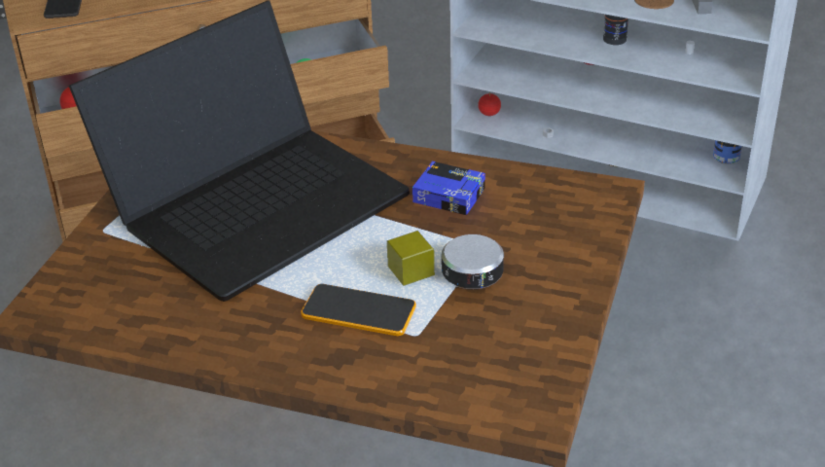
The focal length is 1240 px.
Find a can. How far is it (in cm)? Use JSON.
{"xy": [472, 262], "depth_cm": 166.9}
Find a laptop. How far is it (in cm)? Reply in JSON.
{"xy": [224, 156], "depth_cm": 188.8}
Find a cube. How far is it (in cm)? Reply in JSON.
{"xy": [411, 258], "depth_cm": 166.3}
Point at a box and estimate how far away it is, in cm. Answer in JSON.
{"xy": [448, 188], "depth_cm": 181.7}
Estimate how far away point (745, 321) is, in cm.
281.4
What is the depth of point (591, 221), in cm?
179.2
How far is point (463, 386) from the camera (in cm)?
153.1
